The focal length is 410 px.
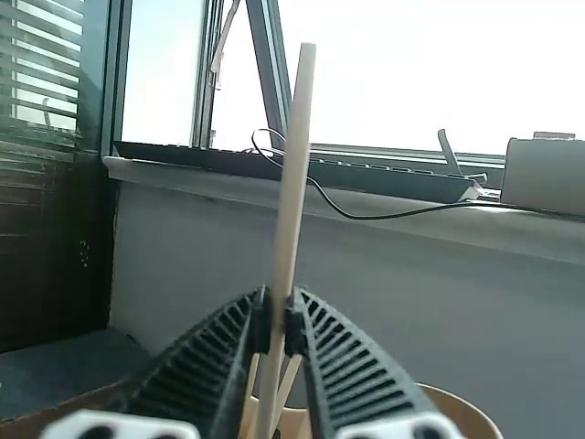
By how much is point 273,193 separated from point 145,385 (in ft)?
1.18

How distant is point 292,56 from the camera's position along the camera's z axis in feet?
2.87

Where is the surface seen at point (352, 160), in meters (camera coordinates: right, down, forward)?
(0.102, -0.123, 0.853)

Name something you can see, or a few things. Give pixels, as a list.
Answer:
- single wooden chopstick (293, 182)

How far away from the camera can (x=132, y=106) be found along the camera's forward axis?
683 millimetres

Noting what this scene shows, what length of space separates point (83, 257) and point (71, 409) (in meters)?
0.30

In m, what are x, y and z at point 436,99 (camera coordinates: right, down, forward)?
(0.240, -0.217, 0.743)

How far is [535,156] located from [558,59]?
42.8 cm

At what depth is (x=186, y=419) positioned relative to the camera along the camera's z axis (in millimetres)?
77

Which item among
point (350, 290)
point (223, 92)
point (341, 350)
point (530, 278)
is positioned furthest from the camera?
point (223, 92)

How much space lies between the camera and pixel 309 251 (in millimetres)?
446

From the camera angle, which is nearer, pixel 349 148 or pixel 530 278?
pixel 530 278

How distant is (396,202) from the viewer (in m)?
0.35

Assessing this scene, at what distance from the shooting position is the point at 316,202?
0.41 m

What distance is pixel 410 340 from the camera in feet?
1.25

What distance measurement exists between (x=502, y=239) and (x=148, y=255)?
488 mm

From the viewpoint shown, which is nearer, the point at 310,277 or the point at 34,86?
the point at 310,277

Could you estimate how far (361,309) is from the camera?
411 mm
